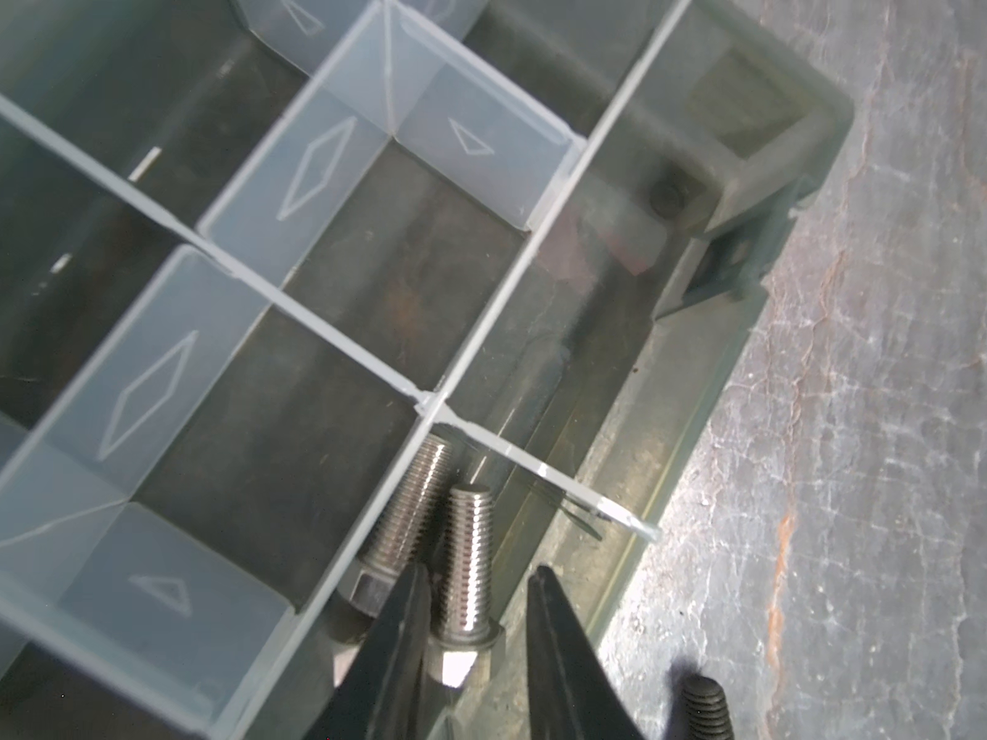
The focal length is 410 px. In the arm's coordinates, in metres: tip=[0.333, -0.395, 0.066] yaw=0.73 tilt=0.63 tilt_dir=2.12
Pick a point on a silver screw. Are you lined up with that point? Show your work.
Silver screw: at (464, 557)
Where the gripper would land if lowered vertically: (457, 554)
Offset right in the image ≈ 0.002 m
Offset up in the image ≈ -0.001 m
Image right, in the arm's axes = (cos(yaw), sin(yaw)) = (cos(0.73), sin(0.73)) = (0.745, 0.667)
Image up, in the arm's axes = (-sin(yaw), cos(yaw)) = (-0.667, 0.745)
Move = offset right * image right + offset up * image up = 0.002 * (0.745, 0.667) + (-0.001) * (-0.667, 0.745) = (0.002, 0.001) m
Goal = tip + move = (0.333, -0.395) + (0.002, 0.001) = (0.335, -0.394) m
Length of the move = sqrt(0.002^2 + 0.001^2) = 0.002 m
Lined up (within 0.02 m)? 0.002 < 0.02, so yes
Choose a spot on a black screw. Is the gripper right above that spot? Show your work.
Black screw: at (705, 705)
Where the gripper would land if lowered vertically: (457, 554)
Offset right in the image ≈ 0.085 m
Offset up in the image ≈ -0.052 m
Image right, in the arm's axes = (cos(yaw), sin(yaw)) = (cos(0.73), sin(0.73)) = (0.745, 0.667)
Image up, in the arm's axes = (-sin(yaw), cos(yaw)) = (-0.667, 0.745)
Move = offset right * image right + offset up * image up = 0.085 * (0.745, 0.667) + (-0.052) * (-0.667, 0.745) = (0.098, 0.018) m
Goal = tip + move = (0.333, -0.395) + (0.098, 0.018) = (0.431, -0.377) m
Length of the move = sqrt(0.098^2 + 0.018^2) = 0.100 m
Lined up (within 0.02 m)? 0.100 >= 0.02, so no
